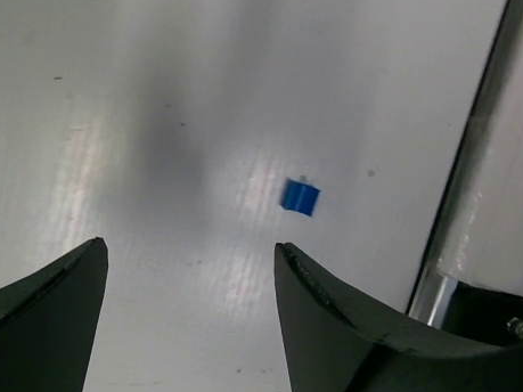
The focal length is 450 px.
Find the true width of the small blue plastic brick. [cm] Round it.
Answer:
Around 2 centimetres
